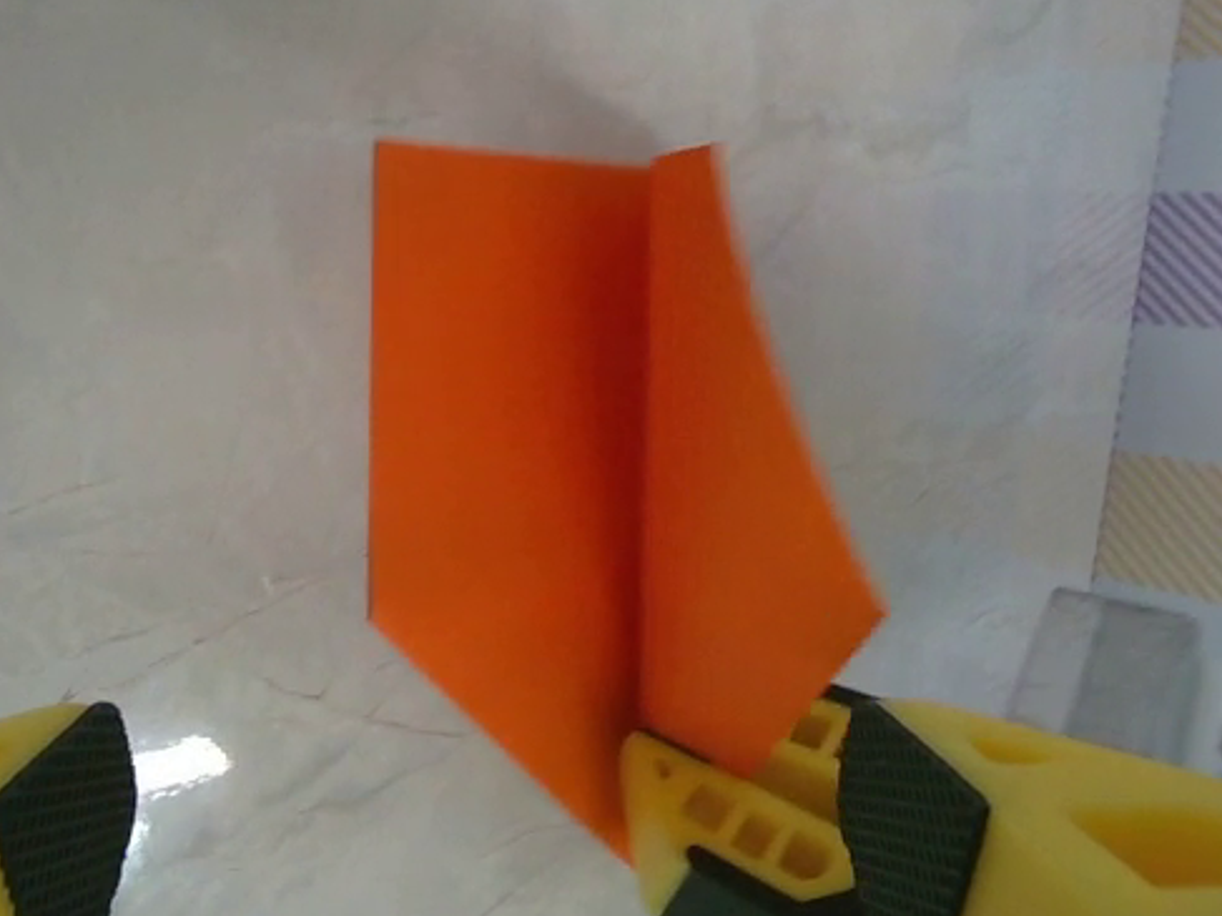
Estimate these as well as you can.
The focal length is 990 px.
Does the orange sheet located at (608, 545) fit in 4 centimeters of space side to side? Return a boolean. false
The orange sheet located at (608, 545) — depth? 9.4 inches
